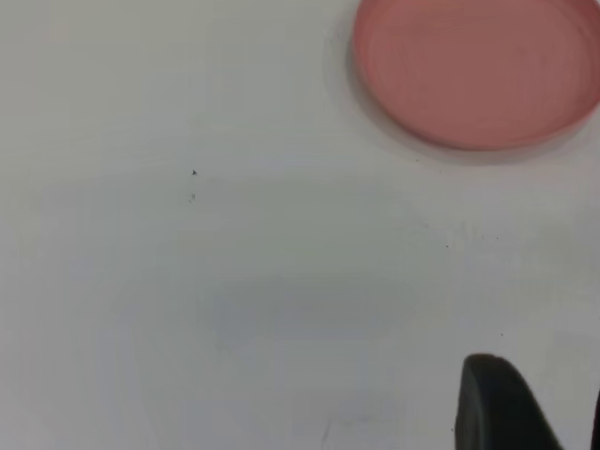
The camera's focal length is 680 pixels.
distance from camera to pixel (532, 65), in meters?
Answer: Depth: 0.546 m.
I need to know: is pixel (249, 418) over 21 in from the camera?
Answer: No.
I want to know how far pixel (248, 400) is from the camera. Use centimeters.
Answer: It's roughly 42.4 cm from the lens.
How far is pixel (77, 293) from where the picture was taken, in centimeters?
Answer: It's roughly 45.9 cm from the lens.
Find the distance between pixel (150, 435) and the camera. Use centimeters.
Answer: About 41.5 cm.
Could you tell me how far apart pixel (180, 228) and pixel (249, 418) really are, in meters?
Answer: I get 0.143 m.
